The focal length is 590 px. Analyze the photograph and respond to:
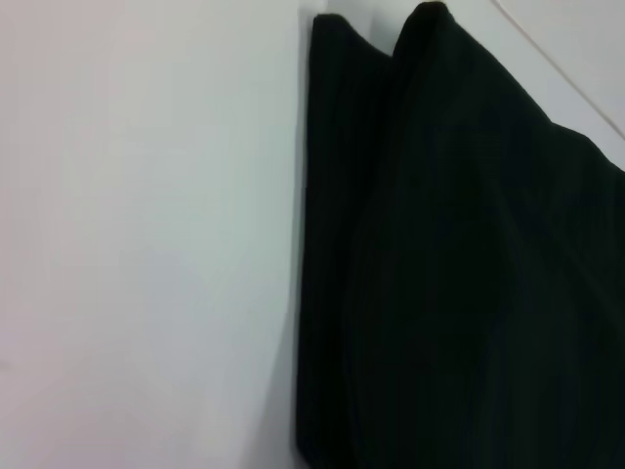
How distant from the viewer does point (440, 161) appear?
24.8cm

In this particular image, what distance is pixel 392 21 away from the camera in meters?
0.289

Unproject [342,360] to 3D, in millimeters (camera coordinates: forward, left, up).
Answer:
(216, -13, -44)

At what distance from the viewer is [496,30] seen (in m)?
0.341

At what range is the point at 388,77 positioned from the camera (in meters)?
0.265

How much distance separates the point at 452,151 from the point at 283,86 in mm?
76

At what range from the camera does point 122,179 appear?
18.4 cm

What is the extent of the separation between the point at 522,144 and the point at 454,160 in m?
0.062

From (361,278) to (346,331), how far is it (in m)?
0.021

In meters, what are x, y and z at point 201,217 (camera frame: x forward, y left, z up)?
(0.200, 0.035, 0.007)

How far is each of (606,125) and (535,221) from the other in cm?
17.9

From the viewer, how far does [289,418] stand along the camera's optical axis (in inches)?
8.12

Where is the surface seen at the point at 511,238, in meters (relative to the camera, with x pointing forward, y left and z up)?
(0.257, -0.088, 0.000)

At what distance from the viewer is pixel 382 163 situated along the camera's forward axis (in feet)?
0.791

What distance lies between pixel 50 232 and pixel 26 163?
20mm

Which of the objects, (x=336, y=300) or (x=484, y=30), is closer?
(x=336, y=300)

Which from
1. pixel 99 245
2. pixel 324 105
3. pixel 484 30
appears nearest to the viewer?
pixel 99 245

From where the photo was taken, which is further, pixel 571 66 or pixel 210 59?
pixel 571 66

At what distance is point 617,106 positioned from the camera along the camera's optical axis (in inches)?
17.47

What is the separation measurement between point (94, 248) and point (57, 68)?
55 millimetres

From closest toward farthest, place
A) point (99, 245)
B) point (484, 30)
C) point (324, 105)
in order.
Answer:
point (99, 245)
point (324, 105)
point (484, 30)

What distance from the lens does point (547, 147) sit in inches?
12.03

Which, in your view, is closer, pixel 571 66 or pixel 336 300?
pixel 336 300
